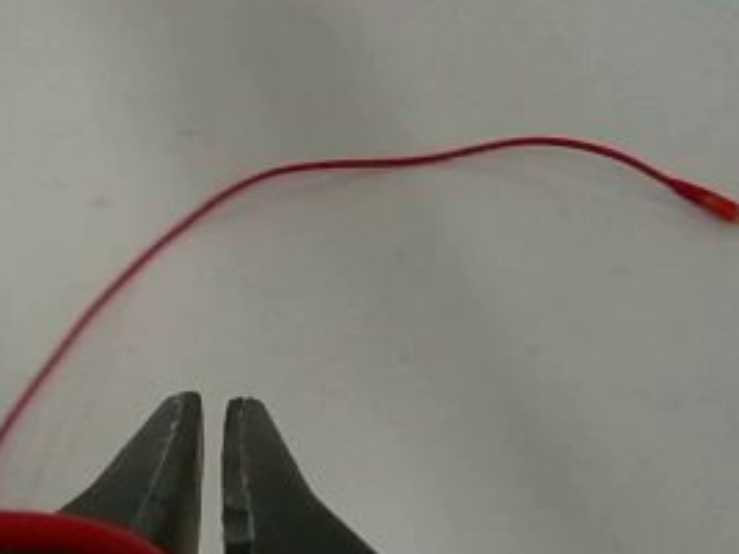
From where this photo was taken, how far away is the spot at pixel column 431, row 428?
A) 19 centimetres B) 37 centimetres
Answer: B)
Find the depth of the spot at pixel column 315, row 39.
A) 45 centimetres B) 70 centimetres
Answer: A)
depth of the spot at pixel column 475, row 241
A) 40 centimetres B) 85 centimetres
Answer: A)
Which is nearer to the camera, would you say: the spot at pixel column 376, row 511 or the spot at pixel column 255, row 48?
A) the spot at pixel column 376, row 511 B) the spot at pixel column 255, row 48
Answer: A)
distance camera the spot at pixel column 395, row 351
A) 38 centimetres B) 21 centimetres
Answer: A)
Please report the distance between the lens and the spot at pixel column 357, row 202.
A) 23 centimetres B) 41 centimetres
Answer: B)
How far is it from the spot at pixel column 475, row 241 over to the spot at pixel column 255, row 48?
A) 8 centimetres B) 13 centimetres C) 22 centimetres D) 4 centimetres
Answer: B)
